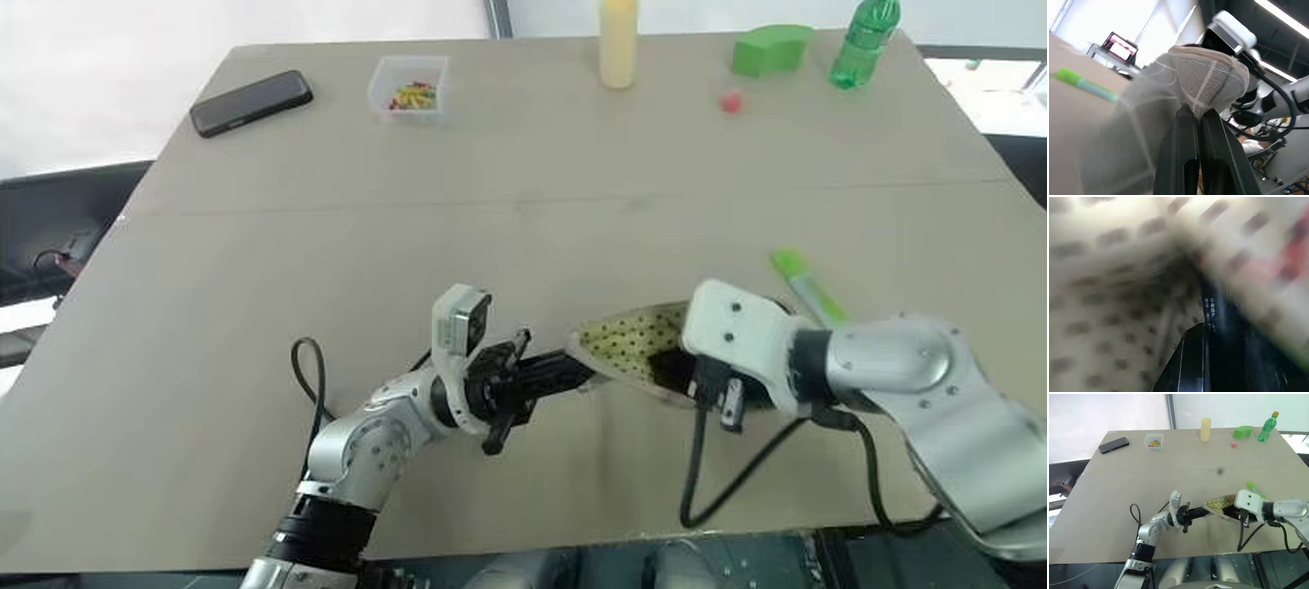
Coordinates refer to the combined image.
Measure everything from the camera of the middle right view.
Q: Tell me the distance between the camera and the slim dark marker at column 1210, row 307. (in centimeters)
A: About 7.8 centimeters from the camera.
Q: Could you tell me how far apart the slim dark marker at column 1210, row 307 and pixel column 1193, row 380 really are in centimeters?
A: The distance is about 2.5 centimeters.
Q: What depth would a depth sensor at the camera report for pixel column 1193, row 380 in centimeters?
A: Somewhere near 6.2 centimeters.
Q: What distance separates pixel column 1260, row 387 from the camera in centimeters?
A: About 6.1 centimeters.
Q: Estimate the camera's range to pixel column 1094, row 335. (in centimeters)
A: About 6.9 centimeters.
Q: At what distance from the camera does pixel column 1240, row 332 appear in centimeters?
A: It's roughly 7.5 centimeters from the lens.
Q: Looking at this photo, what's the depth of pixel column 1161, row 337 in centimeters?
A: Depth: 8.8 centimeters.
